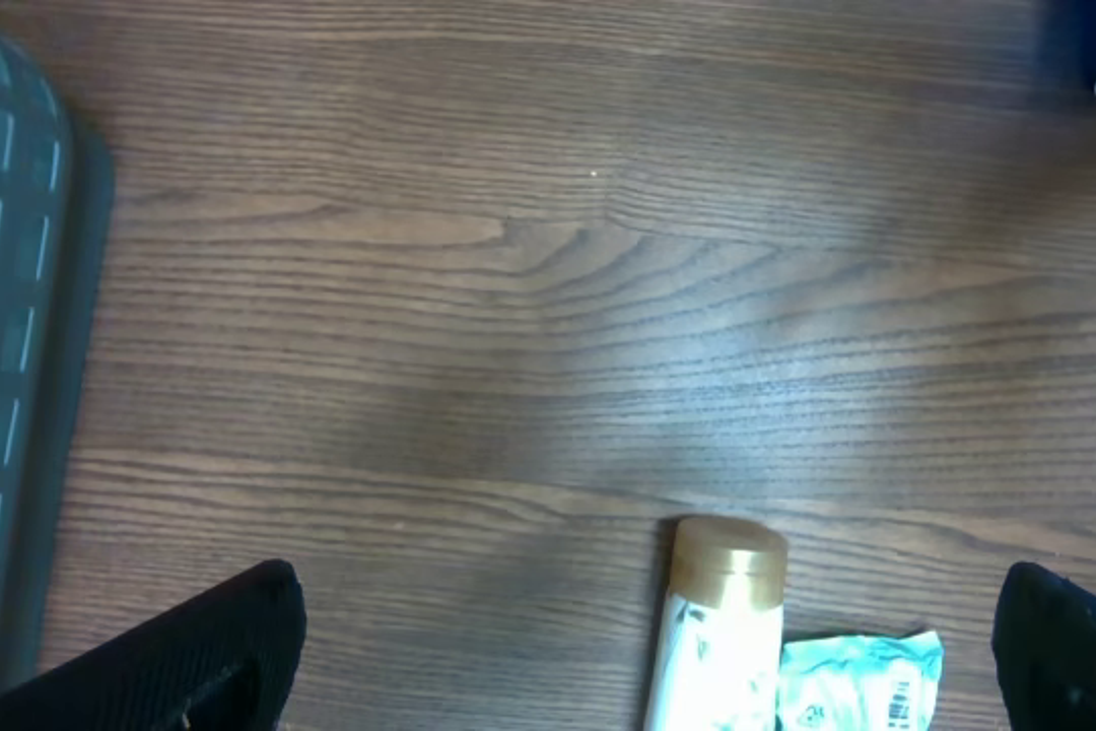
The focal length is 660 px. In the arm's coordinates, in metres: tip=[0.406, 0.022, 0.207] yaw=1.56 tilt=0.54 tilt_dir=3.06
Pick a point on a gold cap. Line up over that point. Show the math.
Gold cap: at (729, 555)
Where the gripper would land: (617, 478)
Offset right in the image ≈ 0.044 m
Offset up in the image ≈ -0.027 m
Image right, in the arm's axes = (cos(yaw), sin(yaw)) = (cos(1.56), sin(1.56)) = (0.011, 1.000)
Image up, in the arm's axes = (-sin(yaw), cos(yaw)) = (-1.000, 0.011)
Move = offset right × image right + offset up × image up = 0.044 × (0.011, 1.000) + (-0.027) × (-1.000, 0.011) = (0.027, 0.044) m
Goal = tip + move = (0.406, 0.022) + (0.027, 0.044) = (0.433, 0.066) m
Distance to move = √(0.027² + 0.044²) = 0.052 m
Lined up before the move (within 0.02 m)? 0.052 ≥ 0.02, so no
